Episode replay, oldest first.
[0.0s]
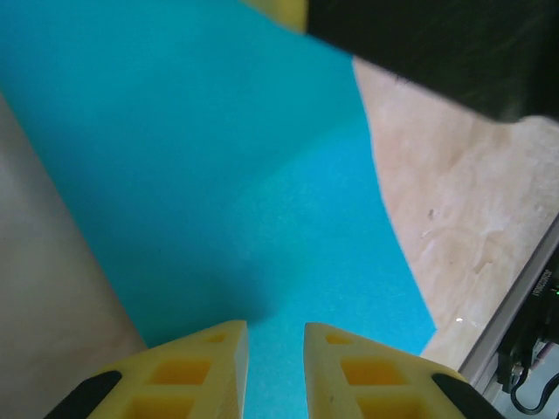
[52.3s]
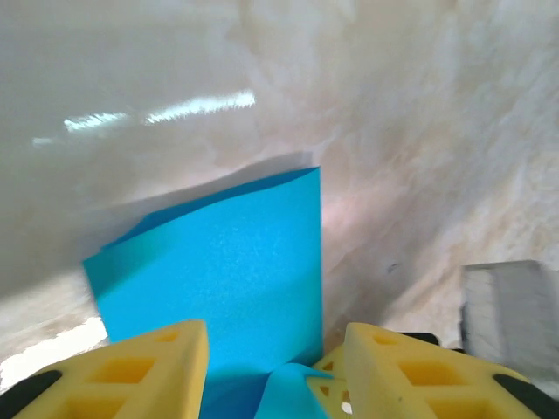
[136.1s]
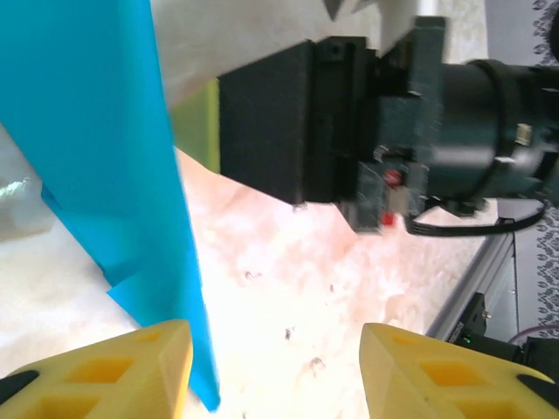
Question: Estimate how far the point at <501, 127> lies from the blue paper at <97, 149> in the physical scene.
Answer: I'd say 14.5 centimetres.

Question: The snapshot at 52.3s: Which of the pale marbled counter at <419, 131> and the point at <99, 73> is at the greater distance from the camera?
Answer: It's the pale marbled counter at <419, 131>.

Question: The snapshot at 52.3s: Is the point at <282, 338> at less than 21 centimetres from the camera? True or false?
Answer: True

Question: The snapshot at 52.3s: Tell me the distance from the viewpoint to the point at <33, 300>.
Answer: 9.8 centimetres from the camera.

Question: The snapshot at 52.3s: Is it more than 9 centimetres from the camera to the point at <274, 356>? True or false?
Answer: True

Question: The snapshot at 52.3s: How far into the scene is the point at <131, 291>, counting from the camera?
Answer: Somewhere near 11.4 centimetres.

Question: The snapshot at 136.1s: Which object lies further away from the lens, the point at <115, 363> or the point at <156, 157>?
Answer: The more distant is the point at <156, 157>.

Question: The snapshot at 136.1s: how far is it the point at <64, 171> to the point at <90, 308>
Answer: Just about 5.6 centimetres.

